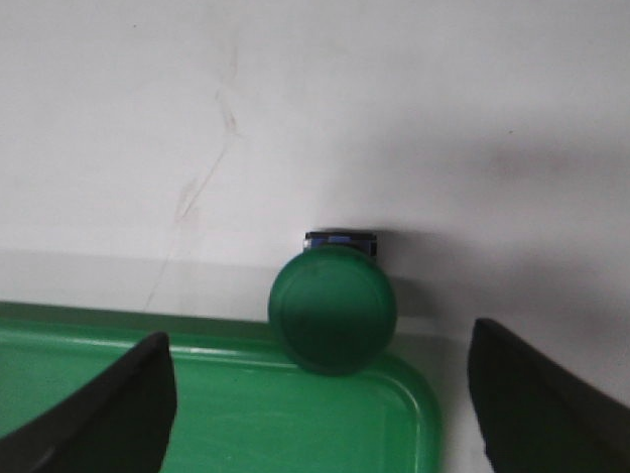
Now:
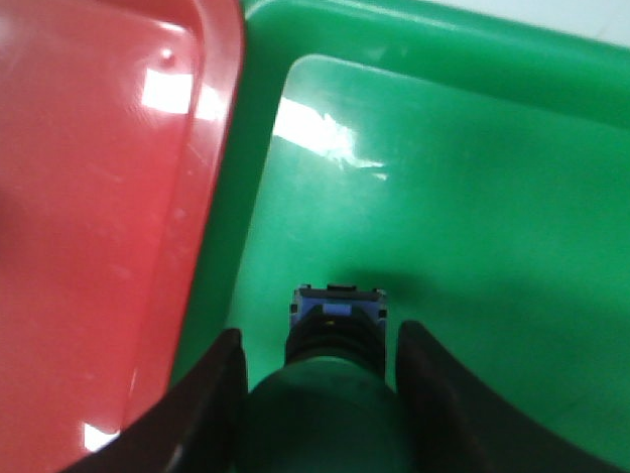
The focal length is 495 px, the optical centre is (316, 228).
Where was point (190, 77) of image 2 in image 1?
out of view
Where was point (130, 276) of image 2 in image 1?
out of view
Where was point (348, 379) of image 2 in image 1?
moved
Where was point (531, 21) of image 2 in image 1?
[106, 290]
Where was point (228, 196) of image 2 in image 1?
out of view
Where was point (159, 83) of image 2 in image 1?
out of view
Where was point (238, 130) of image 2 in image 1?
out of view
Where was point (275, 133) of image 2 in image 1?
out of view
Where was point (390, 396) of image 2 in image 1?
on the gripper
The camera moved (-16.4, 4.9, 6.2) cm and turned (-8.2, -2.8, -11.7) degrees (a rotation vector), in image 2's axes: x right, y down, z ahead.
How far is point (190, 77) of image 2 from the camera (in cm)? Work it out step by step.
Same point in image 1: out of view, so can't triangulate
Depth: about 19.4 cm
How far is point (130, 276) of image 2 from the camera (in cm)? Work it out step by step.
Same point in image 1: out of view, so can't triangulate
Depth: about 21.0 cm
